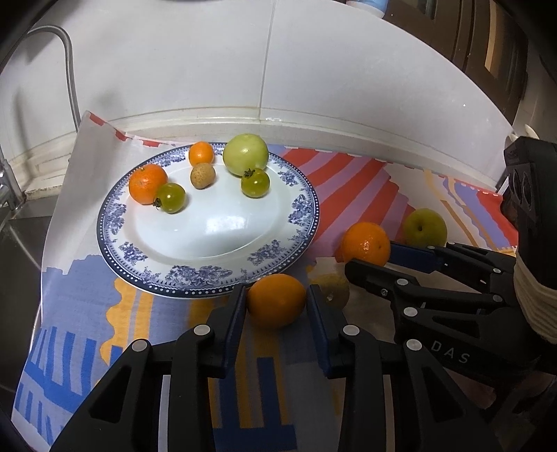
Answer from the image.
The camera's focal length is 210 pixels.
The distance from the camera to the point at x=99, y=219 exceeds that to the point at x=414, y=392 by 0.107 meters.
The difference in camera distance, the point at x=213, y=79 minus the point at x=219, y=299, is 0.078 meters.
From where the picture was taken, the point at x=176, y=224 is about 0.173 meters away.
The point at x=453, y=246 lies at roughly 0.131 meters from the camera.
